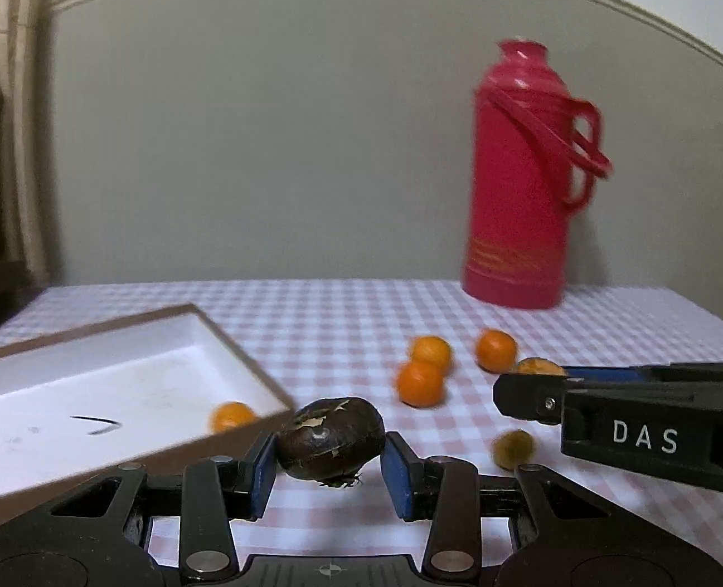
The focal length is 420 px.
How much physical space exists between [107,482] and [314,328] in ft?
1.220

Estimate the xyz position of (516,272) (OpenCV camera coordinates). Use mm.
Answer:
(202, -30, 518)

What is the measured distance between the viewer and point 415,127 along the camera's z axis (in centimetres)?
59.5

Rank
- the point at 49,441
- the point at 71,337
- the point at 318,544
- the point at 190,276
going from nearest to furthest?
the point at 318,544 < the point at 49,441 < the point at 71,337 < the point at 190,276

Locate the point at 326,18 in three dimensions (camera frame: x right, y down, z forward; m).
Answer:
(-0.044, -0.426, 0.537)

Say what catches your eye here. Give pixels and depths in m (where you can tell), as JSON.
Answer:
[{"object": "dark brown fruit", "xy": [330, 438], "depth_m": 0.133}, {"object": "red thermos", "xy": [520, 179], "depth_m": 0.484}, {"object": "tangerine", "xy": [231, 416]}, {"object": "small yellowish fruit", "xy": [513, 448], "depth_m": 0.237}, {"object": "brown box", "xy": [252, 363], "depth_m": 0.284}]

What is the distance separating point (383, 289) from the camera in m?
0.581

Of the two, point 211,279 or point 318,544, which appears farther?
point 211,279

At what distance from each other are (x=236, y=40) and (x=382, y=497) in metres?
0.635

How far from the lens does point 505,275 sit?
52.5 centimetres

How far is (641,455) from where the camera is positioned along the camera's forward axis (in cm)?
9.2

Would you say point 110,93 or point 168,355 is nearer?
point 168,355

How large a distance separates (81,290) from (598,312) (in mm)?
793

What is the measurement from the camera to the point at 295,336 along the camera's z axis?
42.8cm

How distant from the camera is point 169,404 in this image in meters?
0.290

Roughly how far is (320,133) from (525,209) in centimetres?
31.2

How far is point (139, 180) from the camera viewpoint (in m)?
0.591

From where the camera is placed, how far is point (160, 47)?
0.529 meters
